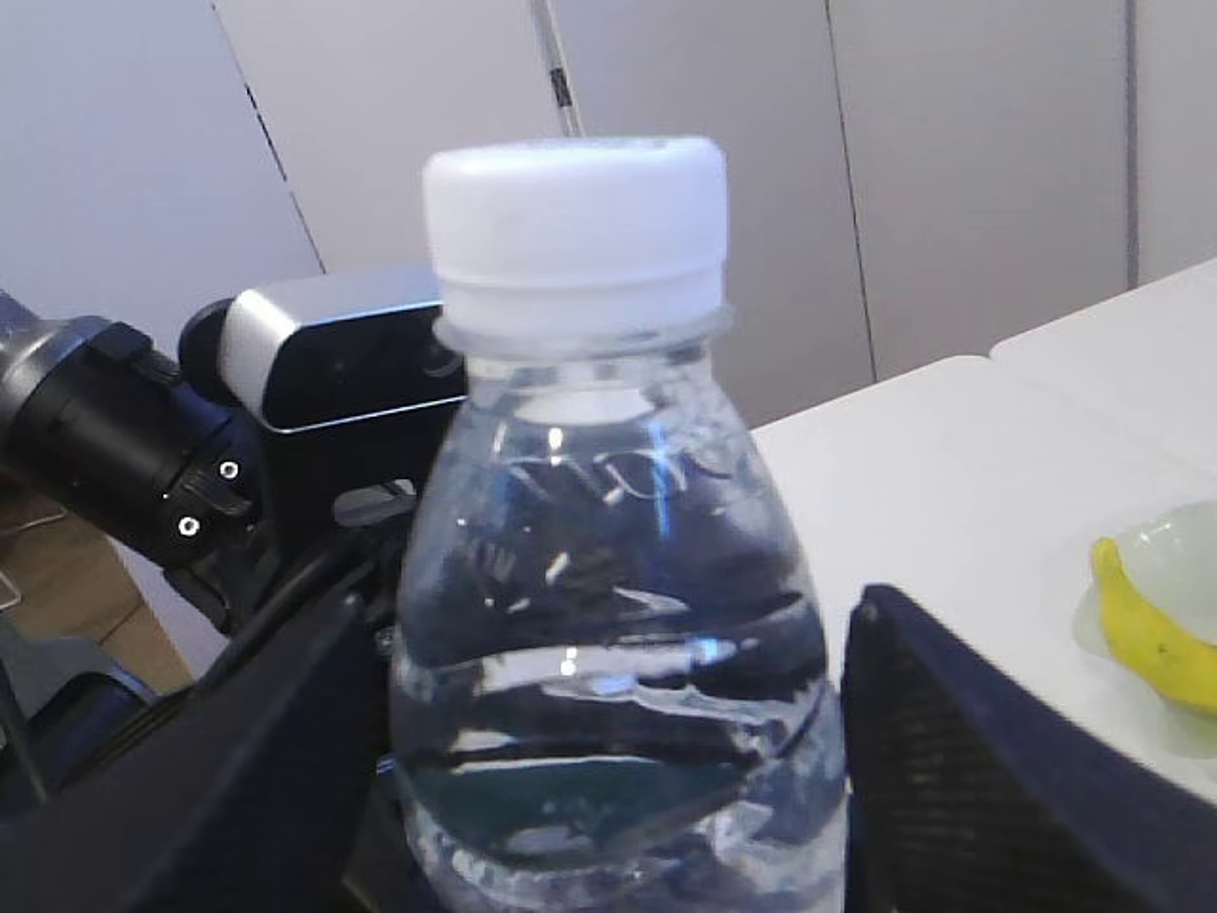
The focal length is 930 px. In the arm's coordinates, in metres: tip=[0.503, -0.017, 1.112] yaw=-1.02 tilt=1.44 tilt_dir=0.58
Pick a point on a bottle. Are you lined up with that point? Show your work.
Bottle: at (609, 573)
Where the gripper would land if lowered straight down: (603, 616)
Offset right in the image ≈ 0.004 m
Offset up in the image ≈ -0.011 m, ignoring height (the point only appears above the landing spot because of the viewpoint)
Image right, in the arm's axes = (cos(yaw), sin(yaw)) = (cos(-1.02), sin(-1.02)) = (0.523, -0.852)
Image up, in the arm's axes = (-sin(yaw), cos(yaw)) = (0.852, 0.523)
Move = offset right × image right + offset up × image up = 0.004 × (0.523, -0.852) + (-0.011) × (0.852, 0.523) = (-0.007, -0.009) m
Target = tip + move = (0.503, -0.017) + (-0.007, -0.009) = (0.496, -0.026) m
Length of the move = √((-0.007)² + (-0.009)²) = 0.011 m
Lined up (within 0.02 m)? 0.011 < 0.02, so yes
